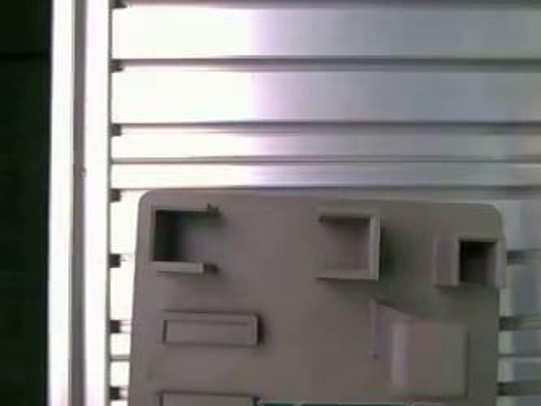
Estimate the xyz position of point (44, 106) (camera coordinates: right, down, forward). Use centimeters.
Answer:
(-43.1, -18.4, 127.0)

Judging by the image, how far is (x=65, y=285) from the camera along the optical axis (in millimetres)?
394

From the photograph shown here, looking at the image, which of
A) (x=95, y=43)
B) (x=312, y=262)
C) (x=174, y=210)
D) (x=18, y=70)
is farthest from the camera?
(x=18, y=70)

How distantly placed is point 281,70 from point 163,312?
16.3 cm

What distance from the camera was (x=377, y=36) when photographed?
0.400 meters

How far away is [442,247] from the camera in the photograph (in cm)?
35.9

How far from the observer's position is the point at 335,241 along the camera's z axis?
15.07 inches

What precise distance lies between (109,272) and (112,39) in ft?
0.470

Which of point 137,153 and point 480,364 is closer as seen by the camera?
point 480,364

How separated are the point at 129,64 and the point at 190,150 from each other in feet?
0.219

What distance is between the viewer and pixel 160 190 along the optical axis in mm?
393

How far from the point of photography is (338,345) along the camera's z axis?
37.7 cm

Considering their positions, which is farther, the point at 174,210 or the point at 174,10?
the point at 174,10

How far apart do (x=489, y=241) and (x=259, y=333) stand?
14.3 centimetres

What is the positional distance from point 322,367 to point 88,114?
210 mm

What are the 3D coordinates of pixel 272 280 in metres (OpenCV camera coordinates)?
(0.001, 0.046, 0.383)

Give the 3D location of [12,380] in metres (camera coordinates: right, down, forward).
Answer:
(-0.487, 0.337, 1.224)

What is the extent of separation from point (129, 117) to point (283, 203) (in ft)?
0.357

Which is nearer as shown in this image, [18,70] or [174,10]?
[174,10]

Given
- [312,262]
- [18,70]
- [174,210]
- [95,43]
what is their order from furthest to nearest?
1. [18,70]
2. [95,43]
3. [312,262]
4. [174,210]

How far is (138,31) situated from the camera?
1.339 feet

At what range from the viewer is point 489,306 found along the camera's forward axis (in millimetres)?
376

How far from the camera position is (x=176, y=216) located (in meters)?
0.390
